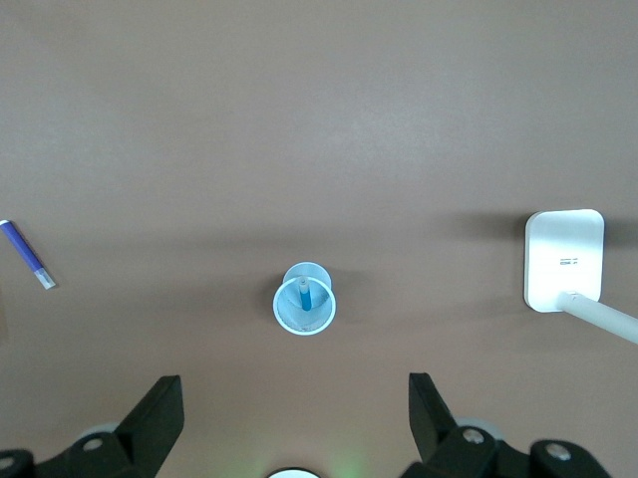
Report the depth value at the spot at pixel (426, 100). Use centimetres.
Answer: Approx. 59.6 centimetres
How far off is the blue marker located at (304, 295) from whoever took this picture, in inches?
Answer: Approx. 24.5 inches
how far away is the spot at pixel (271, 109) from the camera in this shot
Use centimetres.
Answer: Approx. 60.4 centimetres
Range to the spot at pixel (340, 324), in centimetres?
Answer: Approx. 66.3 centimetres
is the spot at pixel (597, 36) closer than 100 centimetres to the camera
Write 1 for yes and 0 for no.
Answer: 1
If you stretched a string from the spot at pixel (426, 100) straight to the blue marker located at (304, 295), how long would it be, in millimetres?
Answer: Approx. 361 millimetres
